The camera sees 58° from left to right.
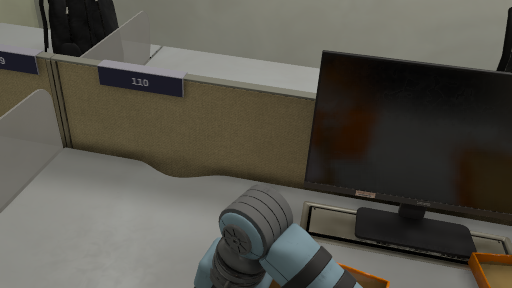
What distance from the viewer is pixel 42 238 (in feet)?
3.324

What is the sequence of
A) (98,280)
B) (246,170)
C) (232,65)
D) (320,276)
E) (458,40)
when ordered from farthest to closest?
1. (458,40)
2. (232,65)
3. (246,170)
4. (98,280)
5. (320,276)

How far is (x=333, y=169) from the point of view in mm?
1055

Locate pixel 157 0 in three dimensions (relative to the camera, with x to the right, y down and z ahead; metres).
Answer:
(-0.667, -0.971, 3.122)

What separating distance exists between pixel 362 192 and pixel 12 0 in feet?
9.680

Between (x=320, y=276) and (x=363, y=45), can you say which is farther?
(x=363, y=45)

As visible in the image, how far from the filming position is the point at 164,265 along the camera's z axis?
97.5 centimetres

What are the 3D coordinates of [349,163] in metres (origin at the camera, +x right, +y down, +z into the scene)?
(0.211, 0.044, 1.039)

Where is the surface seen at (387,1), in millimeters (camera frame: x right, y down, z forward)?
(810, -878, 2841)

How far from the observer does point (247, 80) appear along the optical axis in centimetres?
172.9

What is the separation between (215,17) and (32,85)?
2.030 meters

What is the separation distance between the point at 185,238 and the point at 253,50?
2312 mm

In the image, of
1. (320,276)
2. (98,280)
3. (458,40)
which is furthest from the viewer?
(458,40)

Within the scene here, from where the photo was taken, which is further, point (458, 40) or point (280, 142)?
point (458, 40)

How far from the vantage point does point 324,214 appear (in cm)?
114.2

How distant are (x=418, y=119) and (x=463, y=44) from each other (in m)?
2.241

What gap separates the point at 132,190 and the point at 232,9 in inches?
84.56

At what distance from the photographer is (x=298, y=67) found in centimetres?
185.8

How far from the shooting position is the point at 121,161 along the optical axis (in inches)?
49.71

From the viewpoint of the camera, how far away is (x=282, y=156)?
1198mm

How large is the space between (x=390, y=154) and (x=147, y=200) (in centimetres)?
58.9

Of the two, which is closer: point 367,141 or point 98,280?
point 98,280

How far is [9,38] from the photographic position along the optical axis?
6.224 ft
